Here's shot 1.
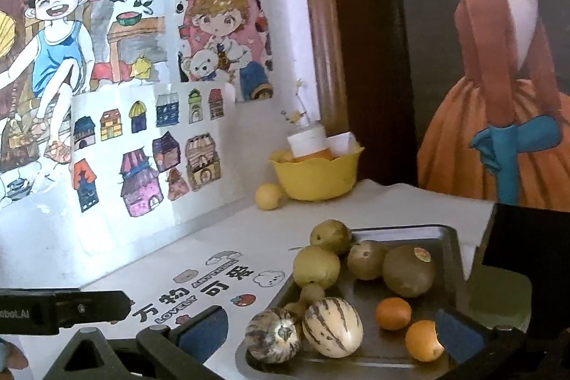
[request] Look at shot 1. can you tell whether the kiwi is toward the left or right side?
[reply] Right
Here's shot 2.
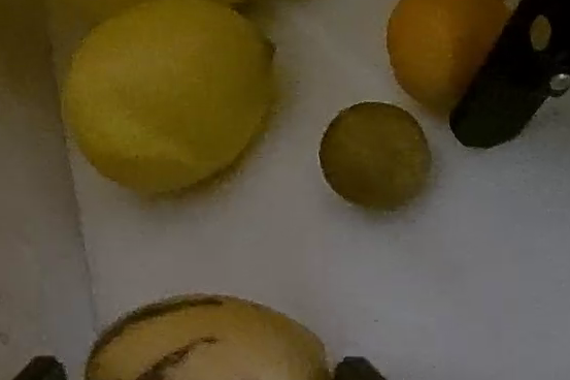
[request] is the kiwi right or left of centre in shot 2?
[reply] Right
